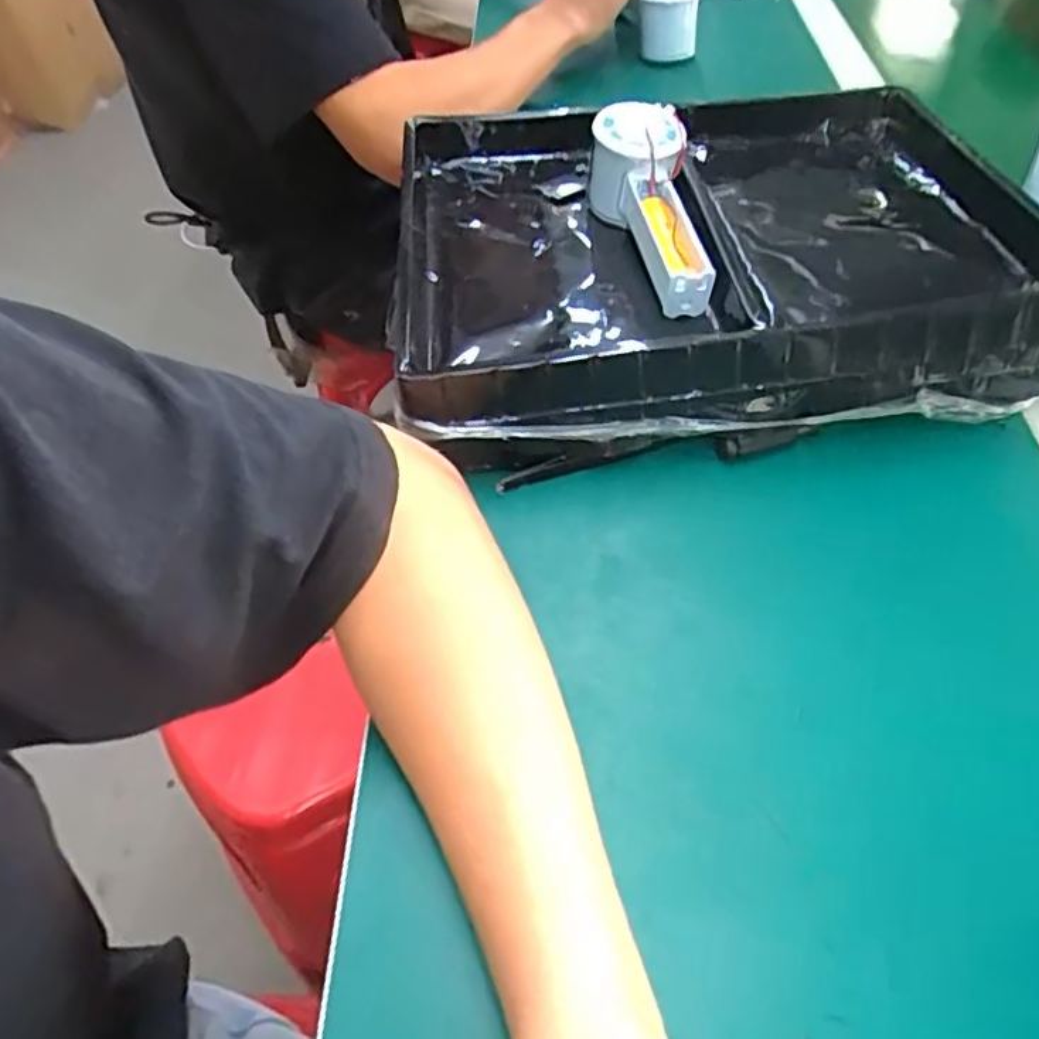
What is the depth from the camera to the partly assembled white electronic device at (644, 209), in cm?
49.5
